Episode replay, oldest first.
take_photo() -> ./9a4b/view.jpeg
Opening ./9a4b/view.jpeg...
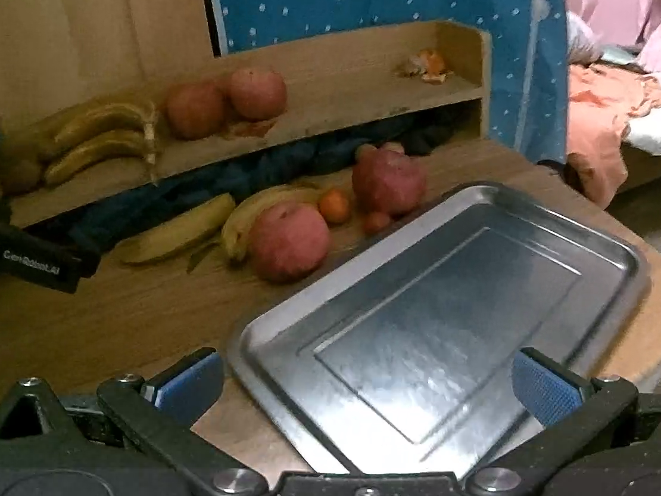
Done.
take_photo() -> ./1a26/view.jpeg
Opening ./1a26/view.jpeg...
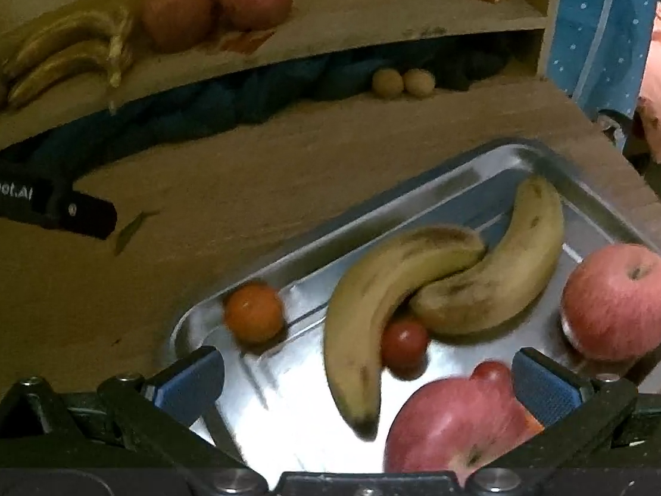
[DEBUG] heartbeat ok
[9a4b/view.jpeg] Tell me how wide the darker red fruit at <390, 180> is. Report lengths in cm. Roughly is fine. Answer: 7 centimetres
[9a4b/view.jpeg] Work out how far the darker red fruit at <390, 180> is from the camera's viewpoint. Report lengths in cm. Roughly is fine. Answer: 39 centimetres
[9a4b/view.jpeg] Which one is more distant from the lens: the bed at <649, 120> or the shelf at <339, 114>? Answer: The bed
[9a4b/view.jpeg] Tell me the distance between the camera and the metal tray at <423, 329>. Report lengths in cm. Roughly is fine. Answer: 31 centimetres
